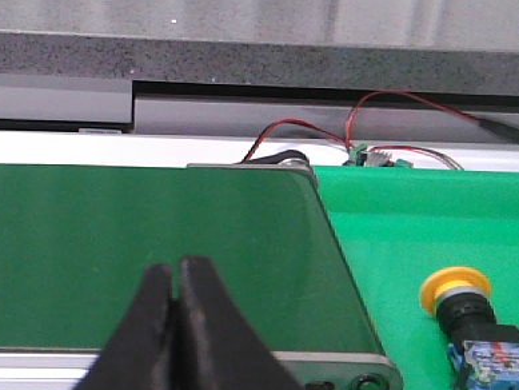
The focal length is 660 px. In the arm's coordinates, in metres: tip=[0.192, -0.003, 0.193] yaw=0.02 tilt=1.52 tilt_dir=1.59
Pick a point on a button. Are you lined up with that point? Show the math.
Button: pixel (480, 342)
Spot straight below the gripper: below the picture
Error right in the picture ≈ 0.144 m
Error up in the picture ≈ 0.163 m
Picture right, in the arm's axes = (cos(yaw), sin(yaw)) = (cos(0.02), sin(0.02)) = (1.000, 0.020)
Picture up, in the arm's axes = (-sin(yaw), cos(yaw)) = (-0.020, 1.000)
Move = error right · picture right + error up · picture up = 0.144 · (1.000, 0.020) + 0.163 · (-0.020, 1.000) = (0.141, 0.166) m
New position = tip + move = (0.192, -0.003) + (0.141, 0.166) = (0.333, 0.163) m
Length of the move = √(0.141² + 0.166²) = 0.218 m
Lined up (within 0.02 m)? 0.218 ≥ 0.02, so no
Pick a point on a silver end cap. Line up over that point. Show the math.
Silver end cap: pixel (367, 385)
Spot straight below the gripper: below the picture
Error right in the picture ≈ 0.071 m
Error up in the picture ≈ 0.107 m
Picture right, in the arm's axes = (cos(yaw), sin(yaw)) = (cos(0.02), sin(0.02)) = (1.000, 0.020)
Picture up, in the arm's axes = (-sin(yaw), cos(yaw)) = (-0.020, 1.000)
Move = error right · picture right + error up · picture up = 0.071 · (1.000, 0.020) + 0.107 · (-0.020, 1.000) = (0.069, 0.108) m
New position = tip + move = (0.192, -0.003) + (0.069, 0.108) = (0.261, 0.105) m
Length of the move = √(0.069² + 0.108²) = 0.128 m
Already lined up (within 0.02 m)? 0.128 ≥ 0.02, so no
